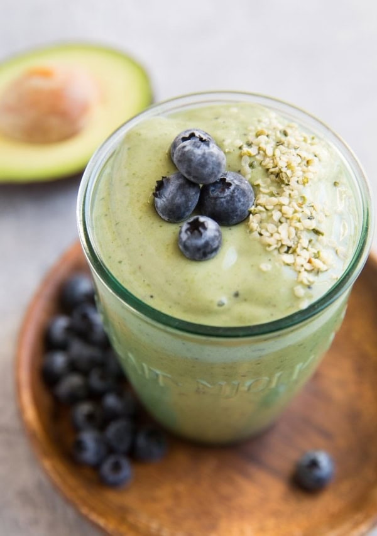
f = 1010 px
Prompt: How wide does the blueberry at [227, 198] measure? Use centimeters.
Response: About 1.6 cm, judging by the image.

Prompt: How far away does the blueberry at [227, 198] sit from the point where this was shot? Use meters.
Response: That's 0.286 m.

